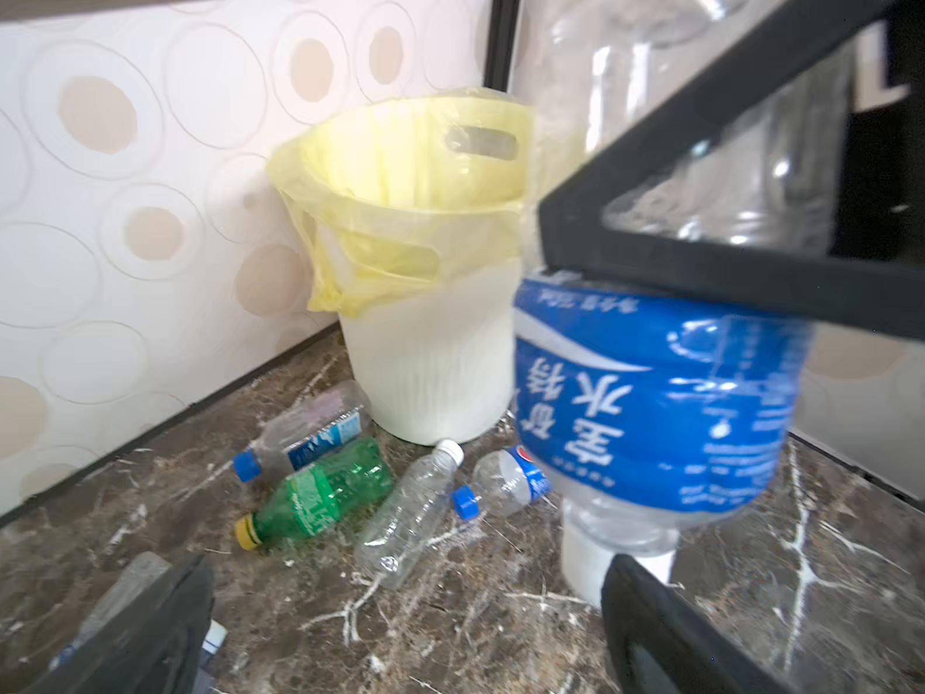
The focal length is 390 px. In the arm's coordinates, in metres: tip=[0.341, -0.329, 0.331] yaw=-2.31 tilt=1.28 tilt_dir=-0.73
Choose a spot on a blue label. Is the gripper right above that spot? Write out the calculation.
Blue label: at (660, 384)
Where the gripper would land: below the image
Gap right in the image ≈ 0.054 m
Gap up in the image ≈ 0.022 m
Image right, in the arm's axes = (cos(yaw), sin(yaw)) = (cos(-2.31), sin(-2.31)) = (-0.674, -0.739)
Image up, in the arm's axes = (-sin(yaw), cos(yaw)) = (0.739, -0.674)
Move = gap right * image right + gap up * image up = 0.054 * (-0.674, -0.739) + 0.022 * (0.739, -0.674) = (-0.020, -0.055) m
Target = tip + move = (0.341, -0.329) + (-0.020, -0.055) = (0.321, -0.384) m
Length of the move = sqrt((-0.020)^2 + (-0.055)^2) = 0.059 m
Lined up (within 0.02 m)? 0.059 >= 0.02, so no
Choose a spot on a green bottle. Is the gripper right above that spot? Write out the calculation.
Green bottle: at (347, 479)
Where the gripper would land: below the image
Gap right in the image ≈ -0.059 m
Gap up in the image ≈ 0.173 m
Image right, in the arm's axes = (cos(yaw), sin(yaw)) = (cos(-2.31), sin(-2.31)) = (-0.674, -0.739)
Image up, in the arm's axes = (-sin(yaw), cos(yaw)) = (0.739, -0.674)
Move = gap right * image right + gap up * image up = -0.059 * (-0.674, -0.739) + 0.173 * (0.739, -0.674) = (0.168, -0.073) m
Target = tip + move = (0.341, -0.329) + (0.168, -0.073) = (0.509, -0.402) m
Length of the move = sqrt(0.168^2 + (-0.073)^2) = 0.183 m
Lined up (within 0.02 m)? 0.183 >= 0.02, so no
